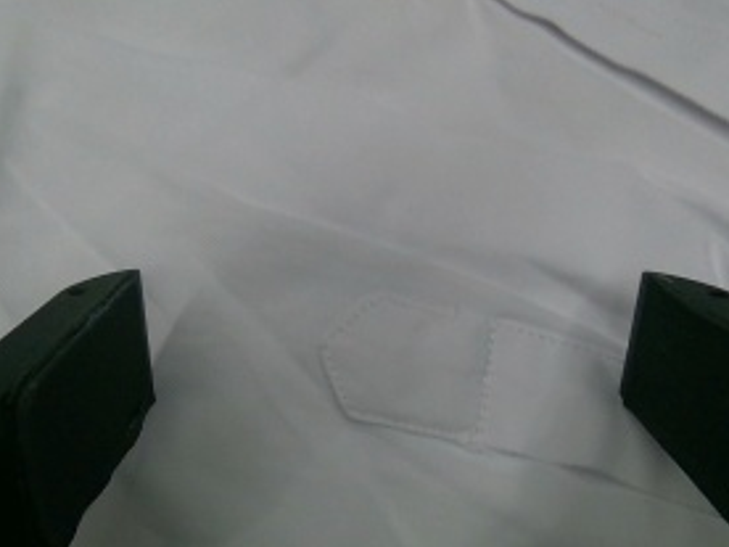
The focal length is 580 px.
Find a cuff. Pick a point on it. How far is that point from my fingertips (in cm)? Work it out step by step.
Where the fingertips would meet: at (387, 310), depth ≈ 11.4 cm
Cuff: at (466, 381), depth ≈ 10.3 cm
Ahead = object depth - fingertip depth = 10.3 - 11.4 = -1.1 cm
Right of the fingertips ≈ 1.3 cm
Down from the fingertips ≈ 1.2 cm
Straight-line distance = √(ahead² + right² + down²) = √((-1.1)² + 1.3² + 1.2²) = 2.1 cm
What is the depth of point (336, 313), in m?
0.112
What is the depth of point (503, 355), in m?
0.105
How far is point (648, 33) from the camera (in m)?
0.161
